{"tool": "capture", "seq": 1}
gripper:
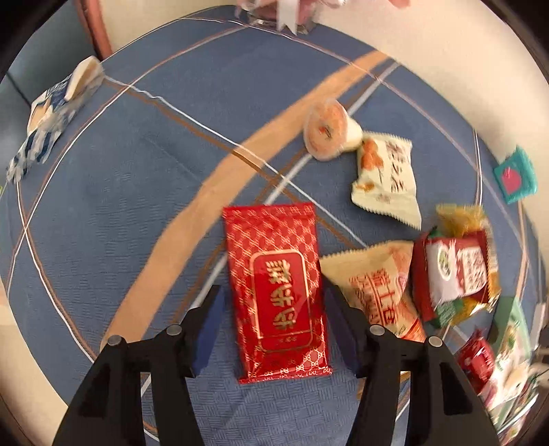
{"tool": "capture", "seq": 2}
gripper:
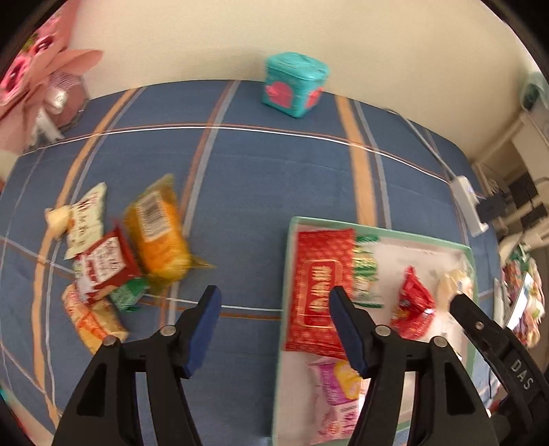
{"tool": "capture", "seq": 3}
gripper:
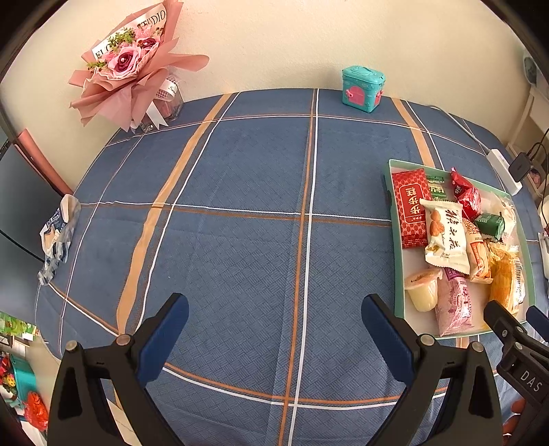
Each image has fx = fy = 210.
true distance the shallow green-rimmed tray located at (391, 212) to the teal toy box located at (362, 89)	0.27 m
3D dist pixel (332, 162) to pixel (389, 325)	0.26 m
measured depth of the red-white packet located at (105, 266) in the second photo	0.13 m
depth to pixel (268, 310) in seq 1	0.12 m
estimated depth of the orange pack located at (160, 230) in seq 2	0.16 m
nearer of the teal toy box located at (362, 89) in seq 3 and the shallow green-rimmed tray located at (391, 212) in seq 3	the shallow green-rimmed tray
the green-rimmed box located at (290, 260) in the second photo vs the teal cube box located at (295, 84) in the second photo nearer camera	the green-rimmed box
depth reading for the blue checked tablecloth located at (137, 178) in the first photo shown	0.14 m
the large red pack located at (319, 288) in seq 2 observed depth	0.18 m
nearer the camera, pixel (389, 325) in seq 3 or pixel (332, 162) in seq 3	pixel (389, 325) in seq 3
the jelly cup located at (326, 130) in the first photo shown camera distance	0.14 m
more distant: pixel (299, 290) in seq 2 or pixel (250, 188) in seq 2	pixel (250, 188) in seq 2
